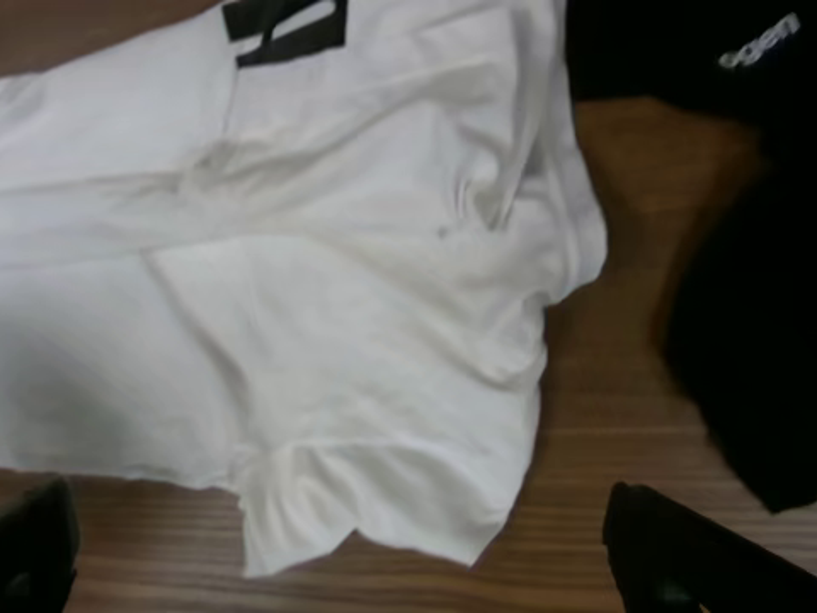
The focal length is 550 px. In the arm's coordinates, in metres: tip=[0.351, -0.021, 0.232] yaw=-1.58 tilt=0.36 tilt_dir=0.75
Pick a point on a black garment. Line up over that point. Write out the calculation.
Black garment: pixel (783, 348)
Spot straight below the gripper: (457, 296)
Error right in the picture ~ 0.155 m
Error up in the picture ~ -0.012 m
Picture right, in the arm's axes = (cos(yaw), sin(yaw)) = (cos(-1.58), sin(-1.58)) = (-0.009, -1.000)
Picture up, in the arm's axes = (-sin(yaw), cos(yaw)) = (1.000, -0.009)
Move = error right * picture right + error up * picture up = 0.155 * (-0.009, -1.000) + (-0.012) * (1.000, -0.009) = (-0.013, -0.155) m
New position = tip + move = (0.351, -0.021) + (-0.013, -0.155) = (0.338, -0.176) m
Length of the move = sqrt((-0.013)**2 + (-0.155)**2) = 0.156 m
Lined up to begin with (within 0.02 m)? 0.156 >= 0.02, so no
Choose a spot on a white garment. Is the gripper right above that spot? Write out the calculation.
White garment: pixel (193, 271)
Spot straight below the gripper: (457, 296)
Error right in the picture ~ -0.180 m
Error up in the picture ~ 0.007 m
Picture right, in the arm's axes = (cos(yaw), sin(yaw)) = (cos(-1.58), sin(-1.58)) = (-0.009, -1.000)
Picture up, in the arm's axes = (-sin(yaw), cos(yaw)) = (1.000, -0.009)
Move = error right * picture right + error up * picture up = -0.180 * (-0.009, -1.000) + 0.007 * (1.000, -0.009) = (0.009, 0.180) m
New position = tip + move = (0.351, -0.021) + (0.009, 0.180) = (0.360, 0.159) m
Length of the move = sqrt(0.009**2 + 0.180**2) = 0.180 m
Lined up (within 0.02 m)? 0.180 >= 0.02, so no
